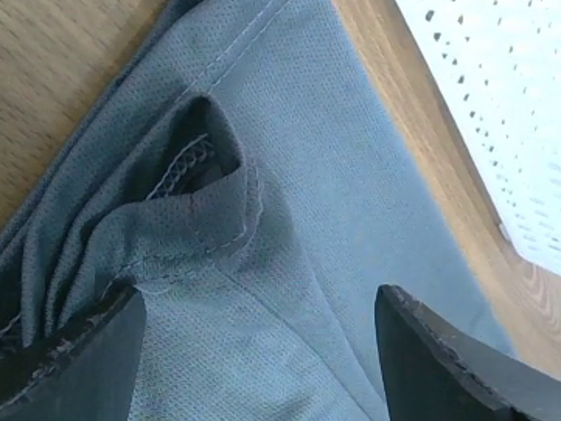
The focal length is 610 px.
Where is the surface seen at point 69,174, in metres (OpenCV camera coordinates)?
(-0.047, -0.008, 0.134)

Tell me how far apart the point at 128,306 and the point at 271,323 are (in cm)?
6.3

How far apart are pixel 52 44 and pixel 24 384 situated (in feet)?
0.254

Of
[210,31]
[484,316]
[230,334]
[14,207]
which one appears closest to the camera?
[14,207]

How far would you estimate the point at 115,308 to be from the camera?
12.7cm

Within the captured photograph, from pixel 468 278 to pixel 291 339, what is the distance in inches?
4.92

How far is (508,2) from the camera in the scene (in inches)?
6.99

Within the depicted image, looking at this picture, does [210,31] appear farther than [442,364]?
Yes

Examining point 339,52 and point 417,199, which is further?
point 417,199

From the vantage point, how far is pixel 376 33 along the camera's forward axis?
22.2cm

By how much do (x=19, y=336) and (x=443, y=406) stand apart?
88 millimetres

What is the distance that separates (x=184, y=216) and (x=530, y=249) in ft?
0.746

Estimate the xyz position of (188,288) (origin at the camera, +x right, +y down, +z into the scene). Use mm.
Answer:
(-25, 21, 164)

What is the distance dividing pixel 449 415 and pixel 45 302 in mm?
86

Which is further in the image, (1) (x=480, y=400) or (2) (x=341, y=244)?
(2) (x=341, y=244)

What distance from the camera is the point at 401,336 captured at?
0.126 meters

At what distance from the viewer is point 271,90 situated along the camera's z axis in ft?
0.574

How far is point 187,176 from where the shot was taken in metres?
0.154

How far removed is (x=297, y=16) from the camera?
0.568 feet

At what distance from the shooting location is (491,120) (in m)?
0.240

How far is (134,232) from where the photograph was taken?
5.60 inches

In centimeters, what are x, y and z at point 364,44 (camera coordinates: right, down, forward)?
(2.9, -5.9, 21.8)

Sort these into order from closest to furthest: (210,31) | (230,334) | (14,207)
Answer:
(14,207) → (210,31) → (230,334)
